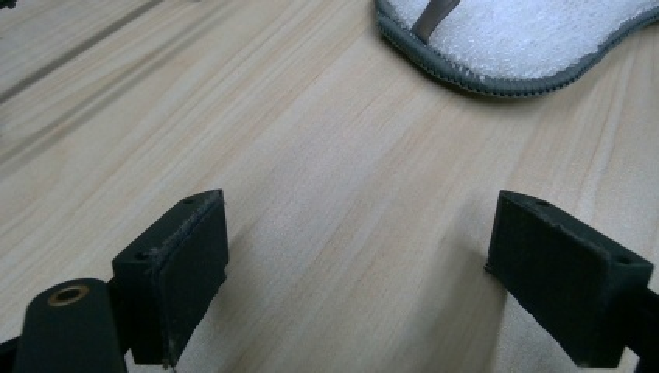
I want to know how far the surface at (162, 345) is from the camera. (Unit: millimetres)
~62 millimetres.
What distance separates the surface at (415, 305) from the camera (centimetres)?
~9.9 centimetres.
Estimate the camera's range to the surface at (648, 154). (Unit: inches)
~4.9 inches.
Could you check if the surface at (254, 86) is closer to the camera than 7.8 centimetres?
No.
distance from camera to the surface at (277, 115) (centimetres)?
~13.1 centimetres.
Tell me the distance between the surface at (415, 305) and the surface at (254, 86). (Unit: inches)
~4.0 inches.
